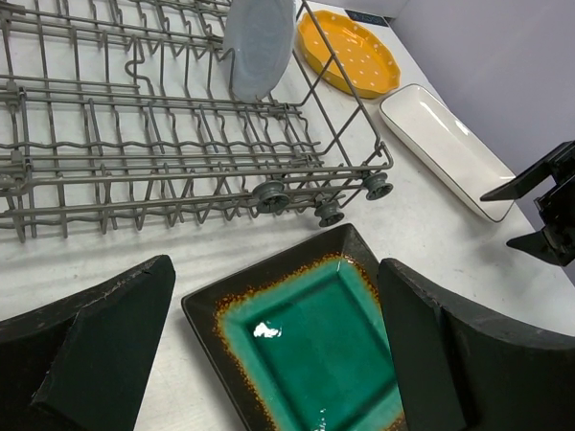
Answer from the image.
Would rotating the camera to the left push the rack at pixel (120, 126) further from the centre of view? no
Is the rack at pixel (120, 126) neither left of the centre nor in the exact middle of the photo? no
